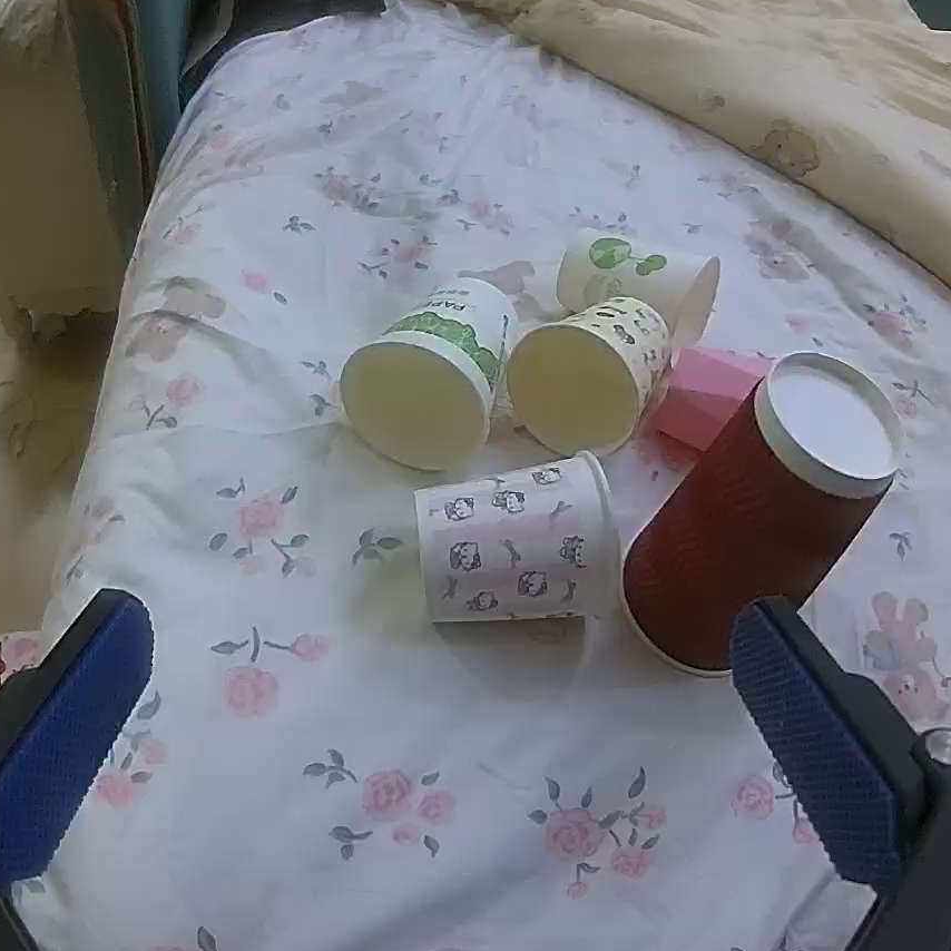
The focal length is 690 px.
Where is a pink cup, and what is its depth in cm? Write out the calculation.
Location: (702, 398)
Endpoints: (680, 450), (730, 351)
Apparent size = √((730 - 680)² + (450 - 351)²) = 111 px
Physical size ≈ 5.8 cm
Depth = focal length × physical size / apparent size = 690 × 5.8 / 111 = 36.1 cm
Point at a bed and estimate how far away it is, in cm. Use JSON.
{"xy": [435, 804], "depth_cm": 21.7}
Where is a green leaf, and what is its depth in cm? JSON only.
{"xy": [640, 280], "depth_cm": 36.3}
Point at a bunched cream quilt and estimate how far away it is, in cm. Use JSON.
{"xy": [882, 79], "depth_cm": 67.4}
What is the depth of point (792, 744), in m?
0.083
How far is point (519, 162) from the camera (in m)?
0.536
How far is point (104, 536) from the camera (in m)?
0.270
